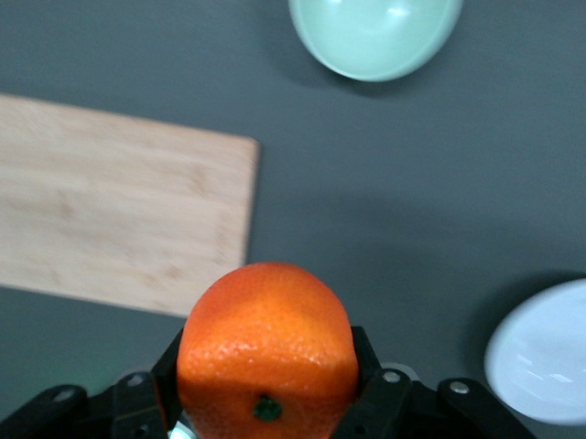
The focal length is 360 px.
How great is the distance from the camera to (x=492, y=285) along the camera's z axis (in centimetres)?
43.6

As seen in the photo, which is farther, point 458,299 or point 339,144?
point 458,299

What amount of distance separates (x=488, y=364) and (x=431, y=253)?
0.166 meters

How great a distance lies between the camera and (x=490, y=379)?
449 mm

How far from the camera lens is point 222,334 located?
0.377 ft

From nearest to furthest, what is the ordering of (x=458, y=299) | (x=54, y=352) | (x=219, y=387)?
(x=219, y=387), (x=458, y=299), (x=54, y=352)

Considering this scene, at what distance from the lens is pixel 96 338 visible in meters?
0.489

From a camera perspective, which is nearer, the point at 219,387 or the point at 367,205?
the point at 219,387

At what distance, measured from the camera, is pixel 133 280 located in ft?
1.451

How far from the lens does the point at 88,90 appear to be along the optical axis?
37.1cm

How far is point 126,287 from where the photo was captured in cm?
44.7

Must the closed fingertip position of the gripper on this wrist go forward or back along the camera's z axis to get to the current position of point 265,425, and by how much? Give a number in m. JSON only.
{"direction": "back", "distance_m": 0.047}

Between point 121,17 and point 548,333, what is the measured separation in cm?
59.8

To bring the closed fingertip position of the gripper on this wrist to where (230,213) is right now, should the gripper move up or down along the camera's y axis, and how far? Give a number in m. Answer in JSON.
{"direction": "up", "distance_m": 0.073}

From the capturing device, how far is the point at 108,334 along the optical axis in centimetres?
48.6

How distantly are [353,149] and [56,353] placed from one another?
49.8 centimetres

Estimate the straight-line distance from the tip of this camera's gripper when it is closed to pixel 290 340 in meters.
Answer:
0.057

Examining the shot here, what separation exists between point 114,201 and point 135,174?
0.146ft

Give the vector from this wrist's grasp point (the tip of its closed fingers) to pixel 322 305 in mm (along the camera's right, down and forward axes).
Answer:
(20, -33, -36)

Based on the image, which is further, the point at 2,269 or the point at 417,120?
the point at 2,269

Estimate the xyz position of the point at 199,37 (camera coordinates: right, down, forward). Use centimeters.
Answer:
(-9.6, -18.4, 34.9)

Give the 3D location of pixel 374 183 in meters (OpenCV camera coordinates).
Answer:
(0.087, -0.045, 0.395)

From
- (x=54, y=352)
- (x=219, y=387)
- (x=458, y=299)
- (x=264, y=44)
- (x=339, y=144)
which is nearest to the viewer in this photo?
(x=219, y=387)

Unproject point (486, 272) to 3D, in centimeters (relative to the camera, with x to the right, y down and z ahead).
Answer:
(23.2, 5.9, 42.9)

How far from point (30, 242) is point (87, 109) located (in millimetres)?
186

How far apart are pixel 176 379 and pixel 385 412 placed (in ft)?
0.247

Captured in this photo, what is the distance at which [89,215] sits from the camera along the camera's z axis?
0.412 m
